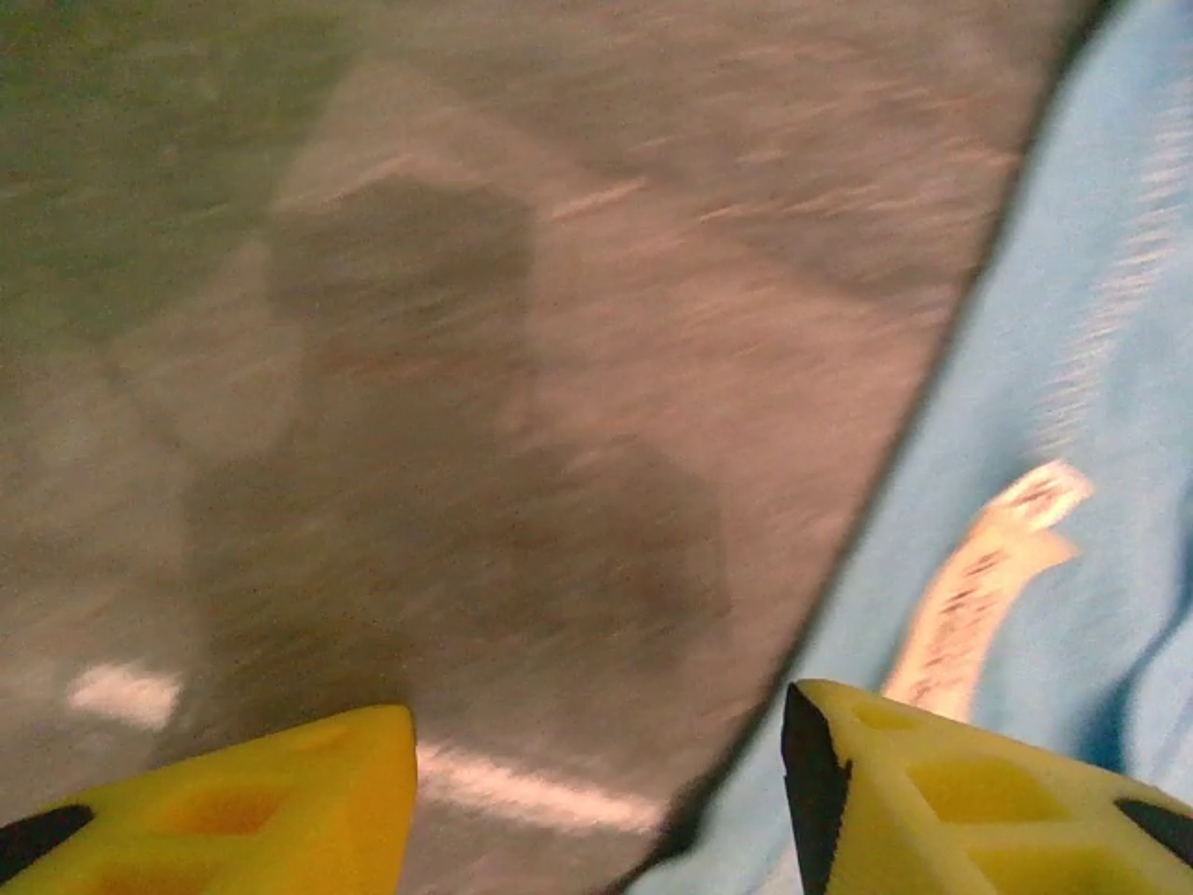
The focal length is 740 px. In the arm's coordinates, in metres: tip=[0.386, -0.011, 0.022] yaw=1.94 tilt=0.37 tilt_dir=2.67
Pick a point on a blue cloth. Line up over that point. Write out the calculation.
Blue cloth: at (1067, 364)
Where the gripper would land: (577, 683)
Error right in the picture ~ 0.077 m
Error up in the picture ~ 0.042 m
Picture right, in the arm's axes = (cos(yaw), sin(yaw)) = (cos(1.94), sin(1.94)) = (-0.361, 0.933)
Picture up, in the arm's axes = (-sin(yaw), cos(yaw)) = (-0.933, -0.361)
Move = error right * picture right + error up * picture up = 0.077 * (-0.361, 0.933) + 0.042 * (-0.933, -0.361) = (-0.067, 0.057) m
Target = tip + move = (0.386, -0.011) + (-0.067, 0.057) = (0.319, 0.046) m
Distance to move = sqrt((-0.067)**2 + 0.057**2) = 0.088 m
Lined up to begin with (within 0.02 m)? 0.088 >= 0.02, so no
